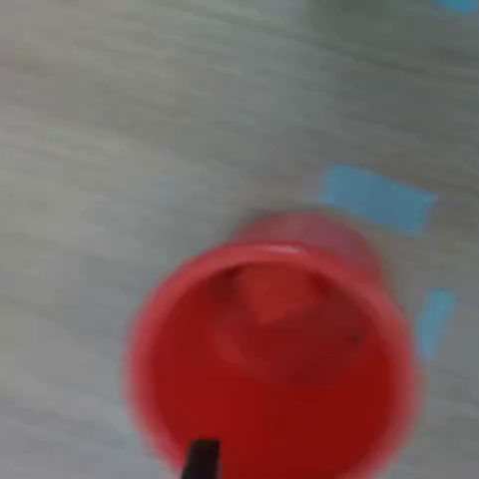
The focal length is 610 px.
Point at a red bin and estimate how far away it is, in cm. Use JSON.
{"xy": [271, 348], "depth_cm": 26.9}
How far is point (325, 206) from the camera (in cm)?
25.2
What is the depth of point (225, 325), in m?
0.269
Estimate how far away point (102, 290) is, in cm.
28.1
